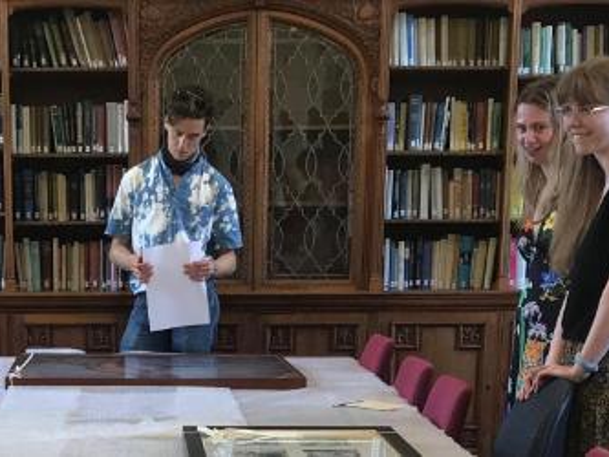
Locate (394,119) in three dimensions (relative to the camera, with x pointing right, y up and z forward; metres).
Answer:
(0.35, 0.46, 3.72)

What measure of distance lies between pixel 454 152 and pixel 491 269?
1.77 ft

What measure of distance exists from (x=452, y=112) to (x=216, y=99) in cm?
100

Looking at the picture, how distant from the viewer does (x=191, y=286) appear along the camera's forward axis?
9.20 ft

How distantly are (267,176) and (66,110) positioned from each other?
891 millimetres

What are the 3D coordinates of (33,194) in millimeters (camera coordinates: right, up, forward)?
(-1162, 146, 3500)

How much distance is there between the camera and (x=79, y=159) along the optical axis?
3607mm

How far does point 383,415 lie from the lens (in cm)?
194

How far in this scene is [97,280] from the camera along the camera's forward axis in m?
3.60

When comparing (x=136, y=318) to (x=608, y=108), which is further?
(x=136, y=318)

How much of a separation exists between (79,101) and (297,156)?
0.97 meters

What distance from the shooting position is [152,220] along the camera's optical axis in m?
2.94

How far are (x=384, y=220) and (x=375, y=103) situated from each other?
495 millimetres

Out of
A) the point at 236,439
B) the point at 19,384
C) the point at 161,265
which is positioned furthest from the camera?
the point at 161,265

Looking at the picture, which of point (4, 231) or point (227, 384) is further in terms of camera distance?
point (4, 231)

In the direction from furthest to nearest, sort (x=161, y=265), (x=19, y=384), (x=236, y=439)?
(x=161, y=265), (x=19, y=384), (x=236, y=439)

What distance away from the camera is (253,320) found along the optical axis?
362 centimetres

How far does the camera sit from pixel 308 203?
3.68 m

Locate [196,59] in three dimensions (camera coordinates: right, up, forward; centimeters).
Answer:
(-45, 69, 346)

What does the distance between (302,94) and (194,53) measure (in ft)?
1.57

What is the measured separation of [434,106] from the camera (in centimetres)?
375

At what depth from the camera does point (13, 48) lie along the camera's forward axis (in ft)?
11.1

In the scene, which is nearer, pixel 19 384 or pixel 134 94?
pixel 19 384
